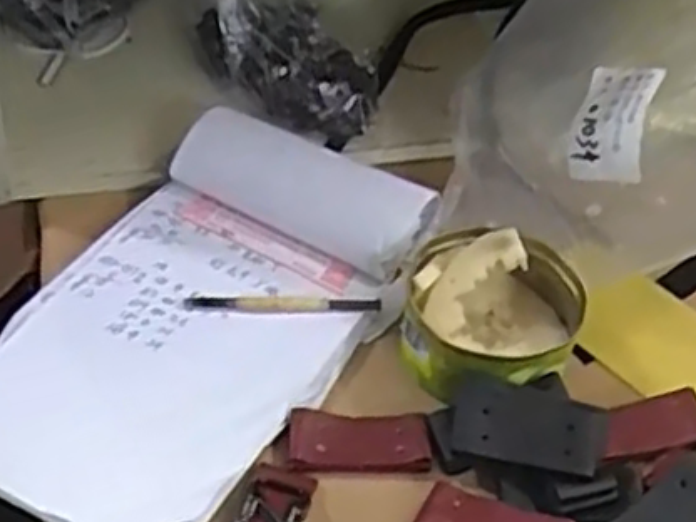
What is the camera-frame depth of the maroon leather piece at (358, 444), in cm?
46.7
